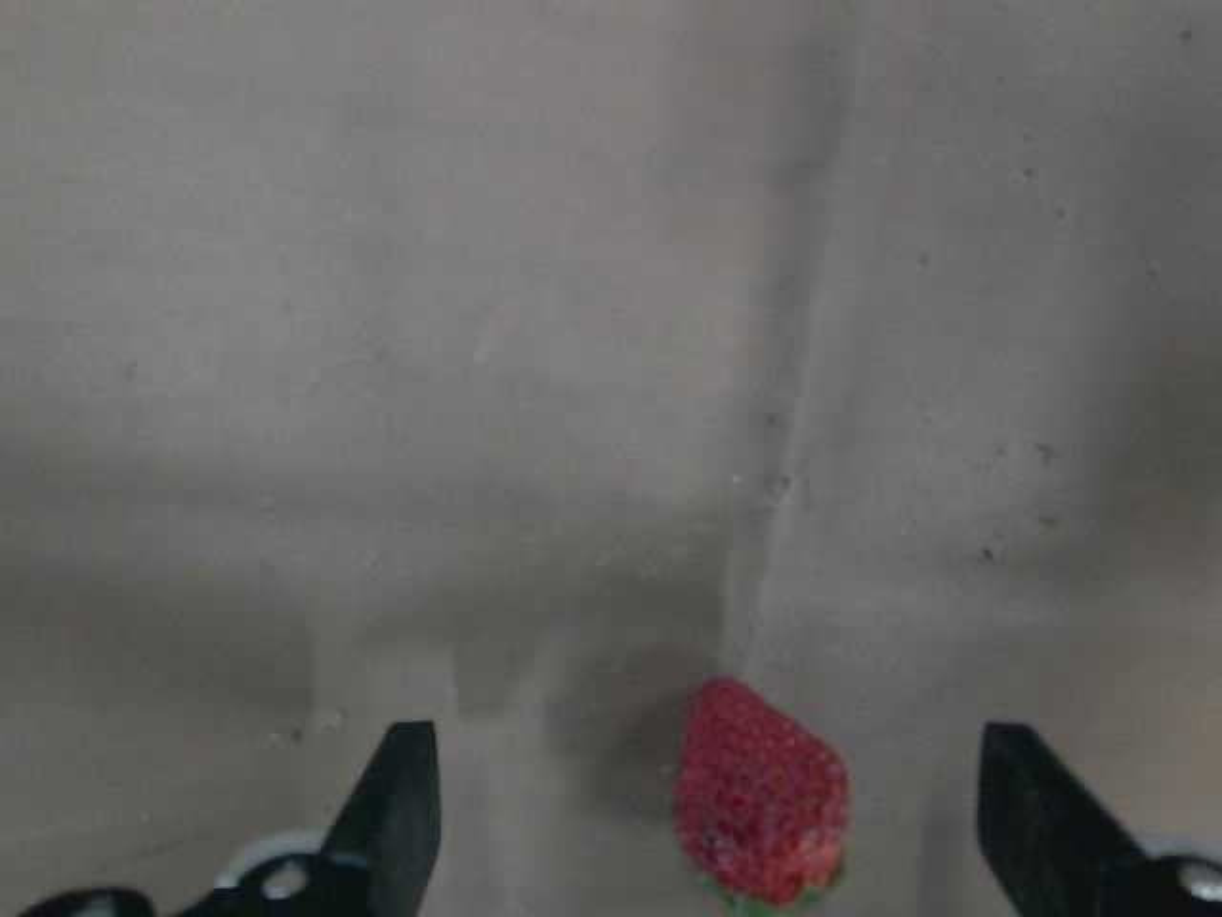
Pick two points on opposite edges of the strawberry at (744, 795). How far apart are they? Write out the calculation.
True size ≈ 3.0 cm
Edges: (677, 786), (847, 811)
Size in pixels = √((847 - 677)² + (811 - 786)²) = 172 px
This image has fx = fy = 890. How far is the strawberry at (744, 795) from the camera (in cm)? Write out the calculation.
Distance from the camera = focal length · true size / size in pixels = 890 · 3.0 / 172 = 15.5 cm
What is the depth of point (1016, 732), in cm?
13.4
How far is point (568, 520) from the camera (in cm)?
15.8
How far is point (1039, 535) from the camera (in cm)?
17.5
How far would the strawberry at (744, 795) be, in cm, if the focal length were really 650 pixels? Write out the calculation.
Distance from the camera = focal length · true size / size in pixels = 650 · 3.0 / 172 = 11.3 cm
